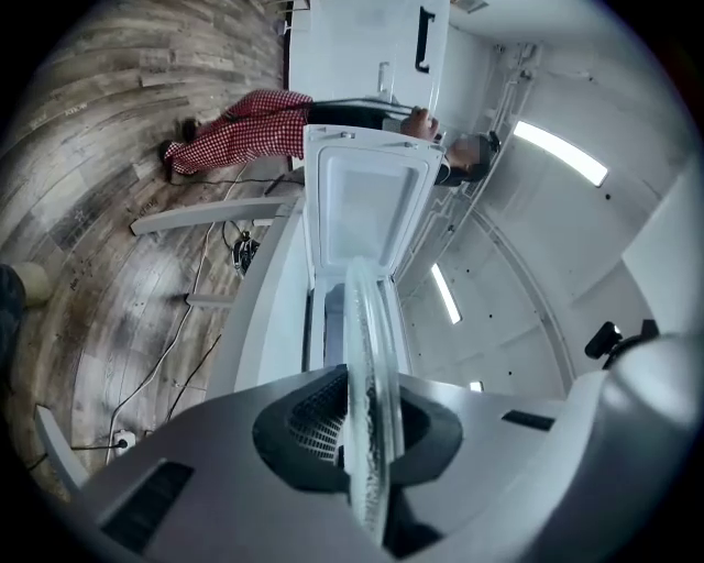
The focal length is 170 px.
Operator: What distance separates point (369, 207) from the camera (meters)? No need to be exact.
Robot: Around 0.33 meters.
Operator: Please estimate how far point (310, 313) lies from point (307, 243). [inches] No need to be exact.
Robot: Roughly 7 inches.
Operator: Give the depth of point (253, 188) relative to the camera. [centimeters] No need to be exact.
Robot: Somewhere near 117 centimeters.
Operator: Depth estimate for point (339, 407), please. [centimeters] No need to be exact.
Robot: 9 centimeters from the camera.
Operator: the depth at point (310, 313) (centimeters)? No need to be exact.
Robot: Point (310, 313) sits about 42 centimeters away.
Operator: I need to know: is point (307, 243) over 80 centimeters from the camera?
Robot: No.
